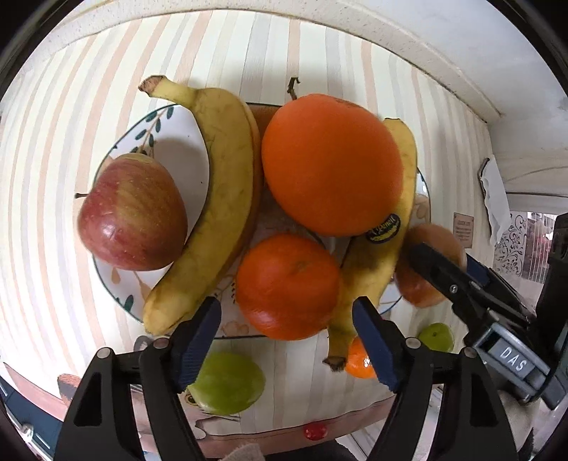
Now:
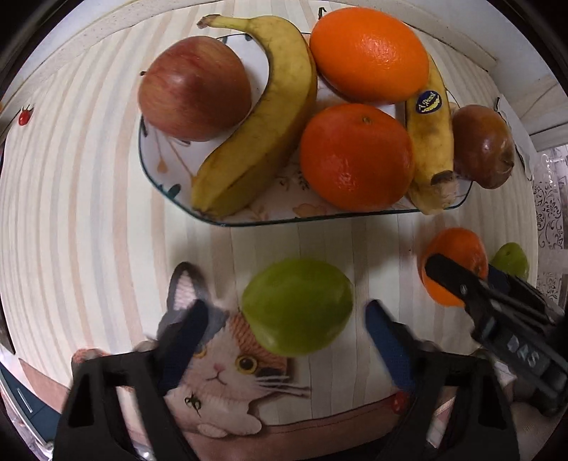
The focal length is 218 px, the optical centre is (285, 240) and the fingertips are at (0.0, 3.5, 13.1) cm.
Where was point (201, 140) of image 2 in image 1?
[143, 270]
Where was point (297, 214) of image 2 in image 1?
[224, 333]
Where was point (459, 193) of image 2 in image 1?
[390, 299]
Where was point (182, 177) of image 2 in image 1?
[134, 286]
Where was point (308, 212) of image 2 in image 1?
[233, 331]
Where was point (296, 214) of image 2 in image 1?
[223, 332]
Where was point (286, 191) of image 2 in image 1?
[219, 303]
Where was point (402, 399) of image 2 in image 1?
[312, 429]
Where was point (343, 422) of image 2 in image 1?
[265, 438]
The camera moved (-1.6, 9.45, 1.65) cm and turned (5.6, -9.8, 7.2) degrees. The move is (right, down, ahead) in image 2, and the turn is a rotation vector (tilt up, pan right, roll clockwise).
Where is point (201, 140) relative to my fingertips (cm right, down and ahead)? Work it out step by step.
Match in image 1: (143, 270)
Lens distortion: too large to triangulate
Depth ≈ 11.1 cm
Right of the camera ≈ -4.9 cm
Down from the camera ≈ -5.9 cm
From the fingertips = (right, down, depth) - fingertips = (-4.9, -5.9, 11.1) - (0.0, 3.5, 13.1) = (-4.9, -9.4, -2.0) cm
Is that point where the fingertips would close? no
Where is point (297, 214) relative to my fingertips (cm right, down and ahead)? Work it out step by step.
Match in image 1: (224, 333)
Lens distortion: too large to triangulate
Depth ≈ 11.8 cm
Right of the camera = (x - centre x) * depth / focal length = (297 - 285) * 11.8 / 218 = 0.6 cm
Down from the camera = (y - centre y) * depth / focal length = (214 - 240) * 11.8 / 218 = -1.4 cm
From the fingertips = (right, down, depth) - fingertips = (0.6, -1.4, 11.8) - (0.0, 3.5, 13.1) = (0.6, -4.9, -1.3) cm
Is that point where the fingertips would close? no
